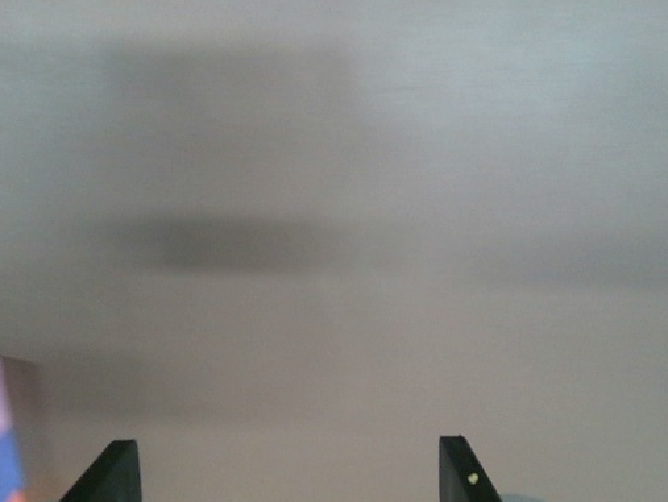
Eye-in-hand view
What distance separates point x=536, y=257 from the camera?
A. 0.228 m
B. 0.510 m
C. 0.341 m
C
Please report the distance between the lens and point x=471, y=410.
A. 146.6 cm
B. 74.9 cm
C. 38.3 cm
C
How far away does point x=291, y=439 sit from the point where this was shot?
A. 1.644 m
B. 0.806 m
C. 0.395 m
C
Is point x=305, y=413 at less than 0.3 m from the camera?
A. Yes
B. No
B
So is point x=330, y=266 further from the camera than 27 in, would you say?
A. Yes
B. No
B
